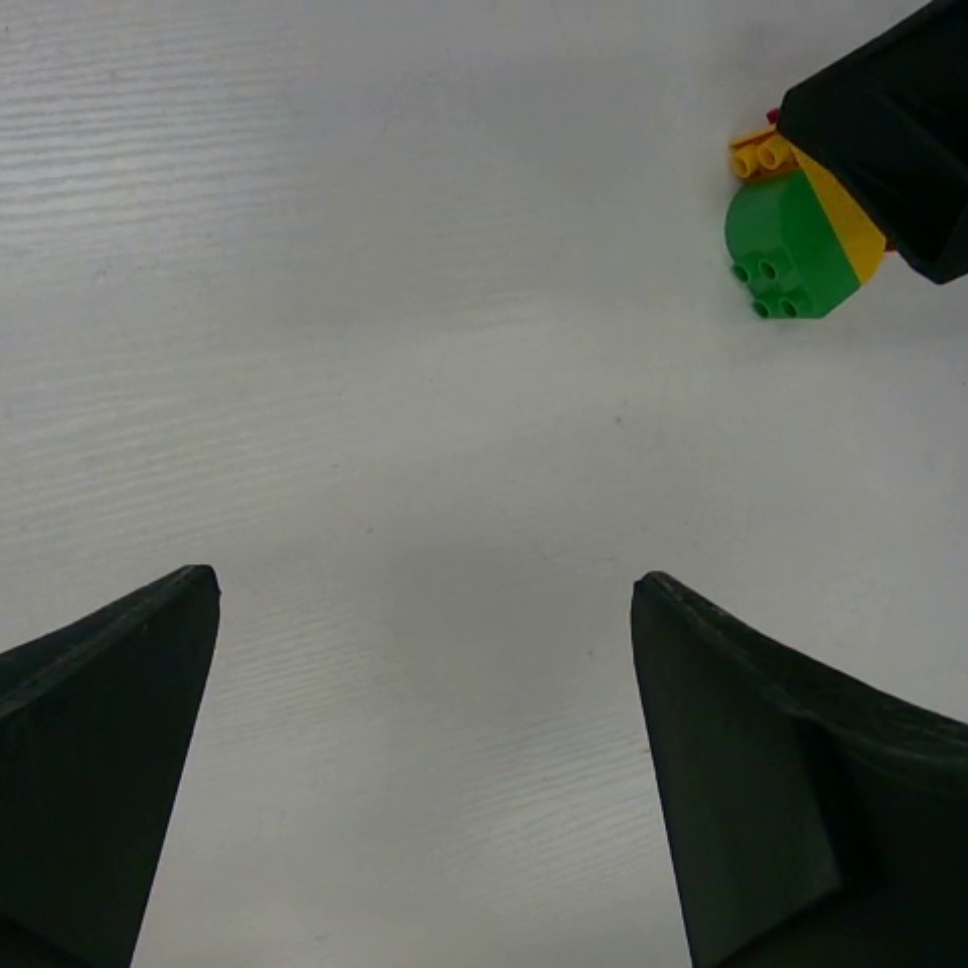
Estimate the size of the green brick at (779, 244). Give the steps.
Real span ≈ 5.3 cm
Endpoints: (749, 184), (816, 317)
Apparent span = √((816 - 749)² + (317 - 184)²) = 149 px
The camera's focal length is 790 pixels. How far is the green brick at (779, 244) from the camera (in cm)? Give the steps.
Distance = focal length · real span / apparent span = 790 · 5.3 / 149 = 28.1 cm
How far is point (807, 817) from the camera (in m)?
0.076
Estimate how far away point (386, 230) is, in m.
0.261
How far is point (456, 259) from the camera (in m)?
0.268
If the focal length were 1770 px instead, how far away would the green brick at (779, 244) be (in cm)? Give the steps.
Distance = focal length · real span / apparent span = 1770 · 5.3 / 149 = 63.0 cm
